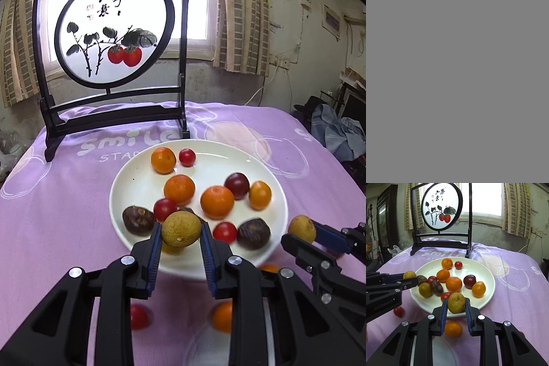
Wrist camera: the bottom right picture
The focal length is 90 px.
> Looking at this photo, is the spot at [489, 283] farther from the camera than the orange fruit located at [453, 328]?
Yes.
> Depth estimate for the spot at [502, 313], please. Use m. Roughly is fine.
0.19 m.
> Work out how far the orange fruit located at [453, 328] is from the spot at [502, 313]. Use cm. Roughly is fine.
13 cm.
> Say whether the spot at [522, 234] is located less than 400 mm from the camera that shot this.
No.
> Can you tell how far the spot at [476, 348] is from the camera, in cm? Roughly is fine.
13 cm.
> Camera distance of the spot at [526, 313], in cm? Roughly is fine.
17 cm.
